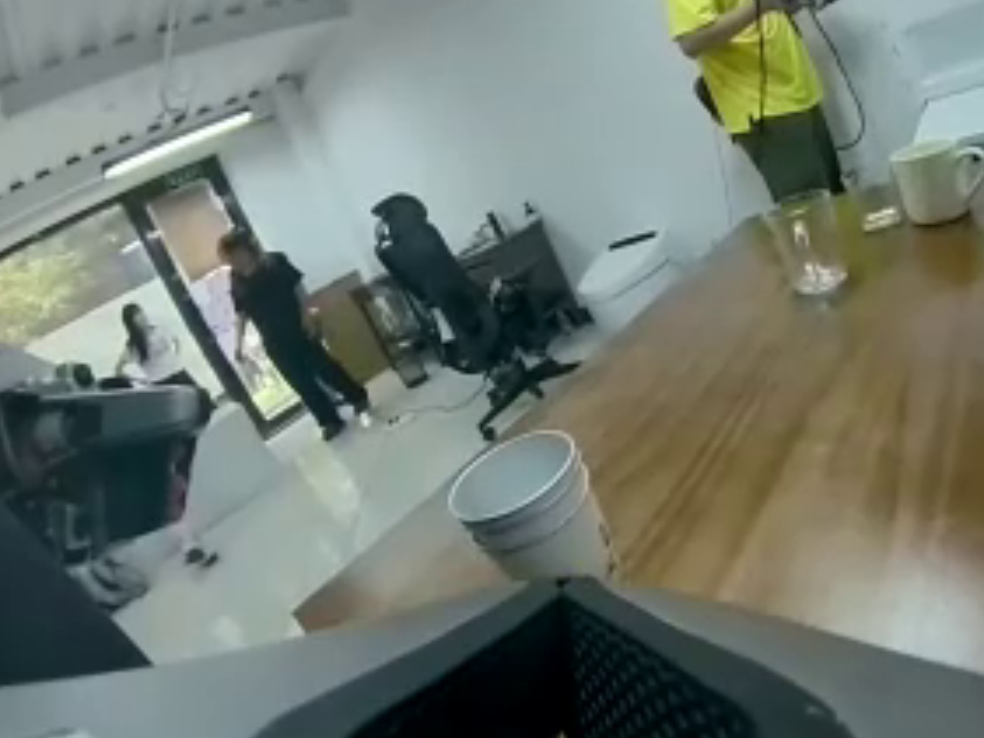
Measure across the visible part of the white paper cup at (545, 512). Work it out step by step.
Physical size ≈ 6.6 cm
Edge pixels: (469, 538), (596, 496)
Size in the image = √((596 - 469)² + (538 - 496)²) = 134 px
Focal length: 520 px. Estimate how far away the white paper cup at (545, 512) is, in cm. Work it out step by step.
Distance = focal length × physical size / size in the image = 520 × 6.6 / 134 = 25.6 cm
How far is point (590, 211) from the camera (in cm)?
301.1
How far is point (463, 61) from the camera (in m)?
3.026
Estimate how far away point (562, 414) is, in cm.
57.7
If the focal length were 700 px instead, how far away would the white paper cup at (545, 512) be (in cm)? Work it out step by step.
Distance = focal length × physical size / size in the image = 700 × 6.6 / 134 = 34.5 cm
